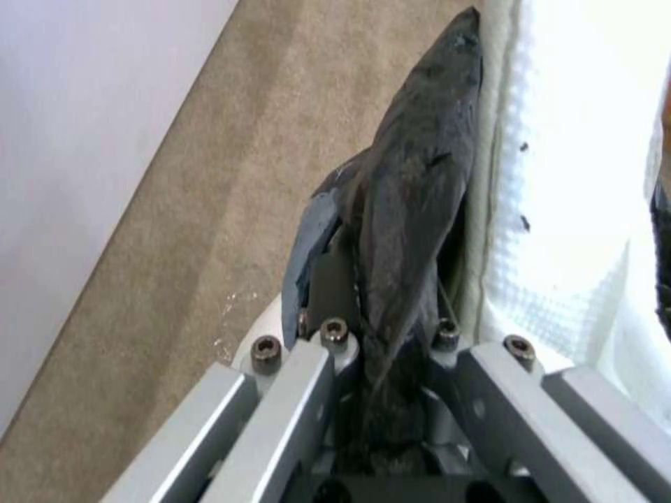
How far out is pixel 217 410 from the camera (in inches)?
3.02

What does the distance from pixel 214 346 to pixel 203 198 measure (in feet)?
0.651

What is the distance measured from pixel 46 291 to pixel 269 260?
30.0cm

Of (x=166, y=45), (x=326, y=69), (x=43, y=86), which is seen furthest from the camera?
(x=326, y=69)

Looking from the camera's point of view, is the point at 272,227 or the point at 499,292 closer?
the point at 499,292

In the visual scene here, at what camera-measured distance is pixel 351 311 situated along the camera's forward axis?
0.103 metres

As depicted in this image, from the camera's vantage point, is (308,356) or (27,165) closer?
(308,356)

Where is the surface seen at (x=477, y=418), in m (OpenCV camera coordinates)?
(0.034, 0.031, 0.082)

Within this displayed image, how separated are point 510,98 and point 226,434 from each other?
106mm

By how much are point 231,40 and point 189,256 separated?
40.6 centimetres

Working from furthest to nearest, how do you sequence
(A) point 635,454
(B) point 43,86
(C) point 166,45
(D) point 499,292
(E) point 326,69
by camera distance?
(E) point 326,69 → (C) point 166,45 → (B) point 43,86 → (D) point 499,292 → (A) point 635,454

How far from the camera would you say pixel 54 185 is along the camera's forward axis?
402 millimetres

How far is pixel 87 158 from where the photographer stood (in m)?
0.440

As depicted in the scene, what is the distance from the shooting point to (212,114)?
667 mm

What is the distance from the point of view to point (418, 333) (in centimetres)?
9.6

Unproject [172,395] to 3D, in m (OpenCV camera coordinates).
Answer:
(-0.228, 0.155, 0.480)

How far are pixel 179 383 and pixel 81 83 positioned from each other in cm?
31.0

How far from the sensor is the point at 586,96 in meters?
0.108

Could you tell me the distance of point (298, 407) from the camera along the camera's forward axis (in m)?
0.074

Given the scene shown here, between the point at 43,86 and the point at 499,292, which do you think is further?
the point at 43,86

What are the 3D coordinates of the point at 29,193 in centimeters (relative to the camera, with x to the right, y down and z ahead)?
(-33.5, -4.5, 37.5)

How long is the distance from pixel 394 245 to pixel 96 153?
0.495 metres

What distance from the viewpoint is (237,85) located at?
0.710 metres
